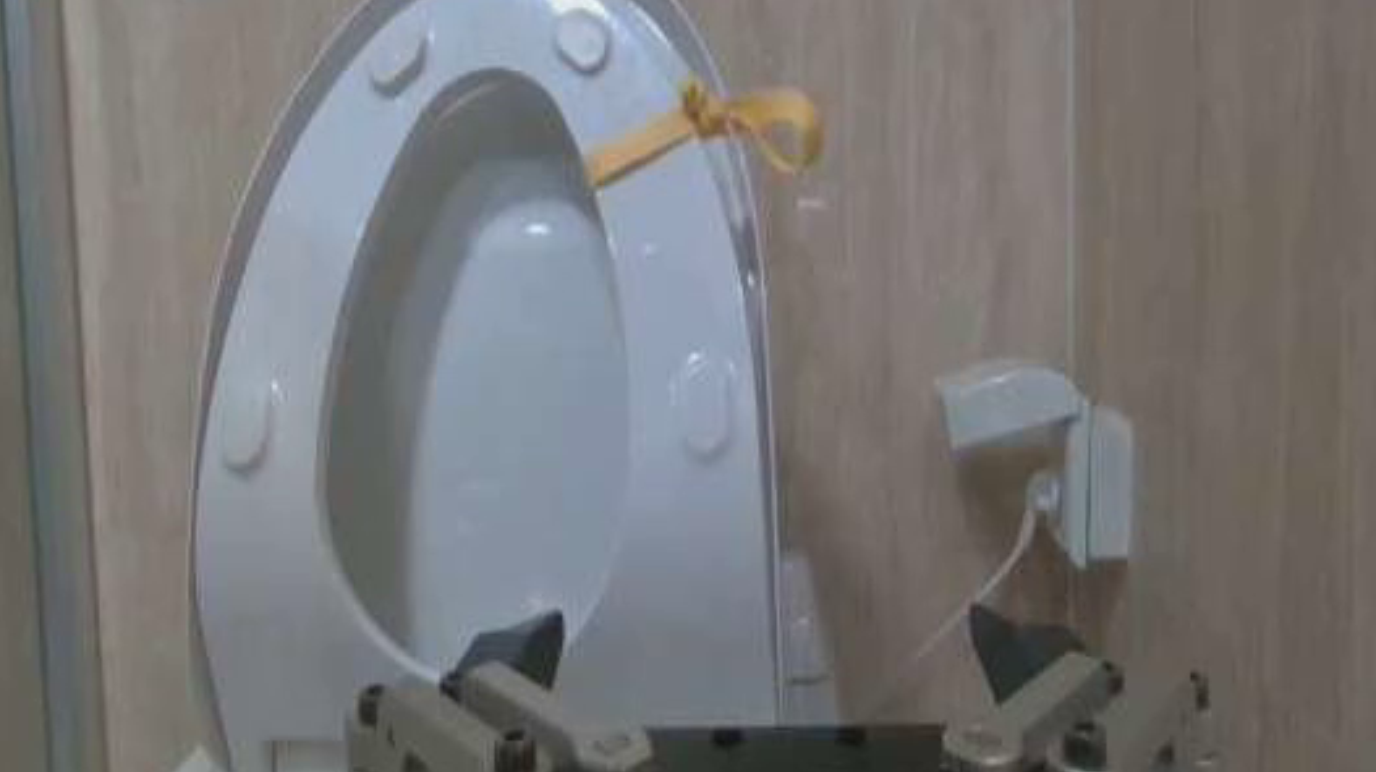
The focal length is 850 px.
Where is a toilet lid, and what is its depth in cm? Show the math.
Pixel: (482, 378)
Opposite edges: (207, 348), (763, 312)
Size in pixels = sqrt((763 - 207)^2 + (348 - 312)^2) = 557 px
Actual size: about 34.2 cm
Depth = focal length * actual size / size in pixels = 850 * 34.2 / 557 = 52.2 cm
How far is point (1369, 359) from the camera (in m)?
0.40
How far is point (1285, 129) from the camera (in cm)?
46.5
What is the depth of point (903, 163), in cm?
80.0
